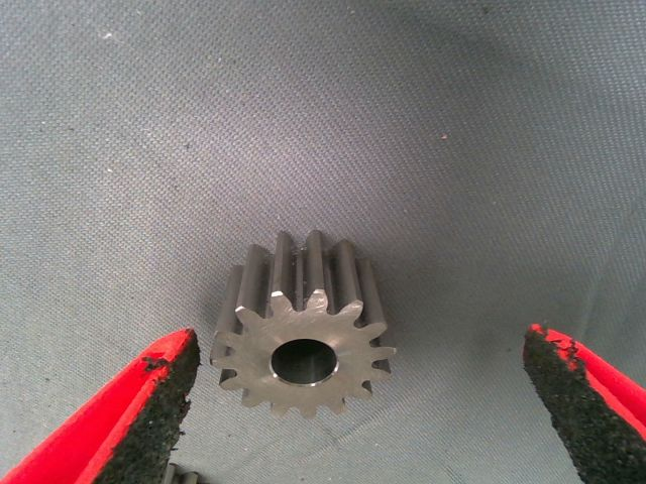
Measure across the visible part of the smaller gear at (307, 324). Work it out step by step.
Physical size ≈ 3.6 cm
Opposite edges: (223, 304), (377, 341)
Apparent size = sqrt((377 - 223)^2 + (341 - 304)^2) = 158 px
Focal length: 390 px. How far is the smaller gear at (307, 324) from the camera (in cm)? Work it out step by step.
Distance from the camera = focal length * physical size / apparent size = 390 * 3.6 / 158 = 8.9 cm
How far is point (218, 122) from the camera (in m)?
0.084
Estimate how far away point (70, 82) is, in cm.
7.8
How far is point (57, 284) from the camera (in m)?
0.101
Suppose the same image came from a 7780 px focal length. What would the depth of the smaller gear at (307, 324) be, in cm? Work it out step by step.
Distance from the camera = focal length * physical size / apparent size = 7780 * 3.6 / 158 = 177.3 cm
